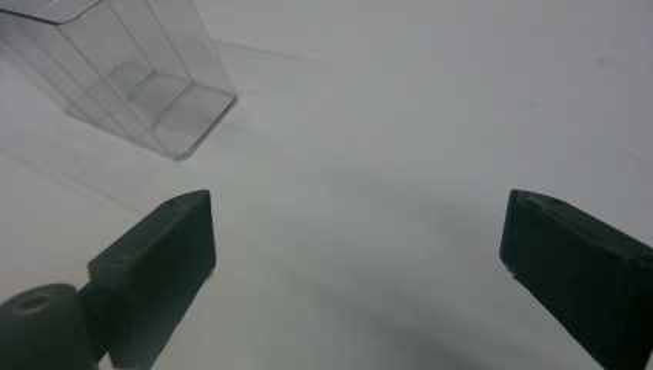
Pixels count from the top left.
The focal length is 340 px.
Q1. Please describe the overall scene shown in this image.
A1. The image shows a pale, largely bare surface with faint shadows across it. A transparent plastic container with straight sides is partly visible at the upper left. Two dark gripper fingers extend into view from the lower left and lower right, with nothing held between them.

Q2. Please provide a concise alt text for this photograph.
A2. Transparent plastic container near a robotic gripper

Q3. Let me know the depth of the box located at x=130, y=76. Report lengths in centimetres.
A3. approximately 16.0 cm

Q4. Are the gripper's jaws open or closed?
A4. Open

